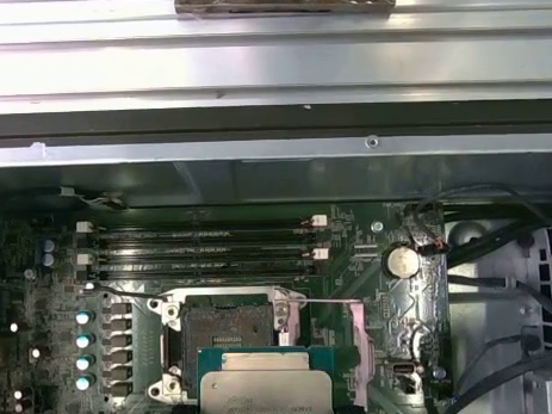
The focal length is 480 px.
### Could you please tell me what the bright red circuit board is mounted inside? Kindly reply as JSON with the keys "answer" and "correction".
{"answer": "a metal chassis", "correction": "the circuit board is green, not bright red"}

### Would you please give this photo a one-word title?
Motherboard

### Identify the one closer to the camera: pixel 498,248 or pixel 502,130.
pixel 502,130

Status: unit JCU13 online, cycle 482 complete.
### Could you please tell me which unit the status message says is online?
Unit JCU13

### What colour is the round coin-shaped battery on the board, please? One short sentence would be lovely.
The round battery is silver.

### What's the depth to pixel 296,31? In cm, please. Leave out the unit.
35.1

